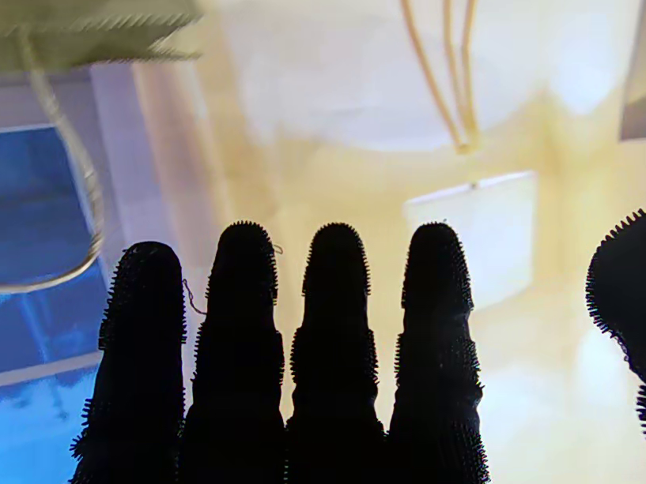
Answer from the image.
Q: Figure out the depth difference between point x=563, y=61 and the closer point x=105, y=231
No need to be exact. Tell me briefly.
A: Along the optical axis, point x=563, y=61 lies beyond point x=105, y=231 by 210mm.
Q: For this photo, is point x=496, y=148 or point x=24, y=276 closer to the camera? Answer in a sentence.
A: Looking at point x=496, y=148 and point x=24, y=276, the camera sits closer to point x=24, y=276.
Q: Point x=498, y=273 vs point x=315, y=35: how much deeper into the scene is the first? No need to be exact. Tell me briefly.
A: With point x=315, y=35 set to zero depth, point x=498, y=273 sits at 137mm.
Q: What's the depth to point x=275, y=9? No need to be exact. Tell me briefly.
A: The depth of point x=275, y=9 is 469mm.
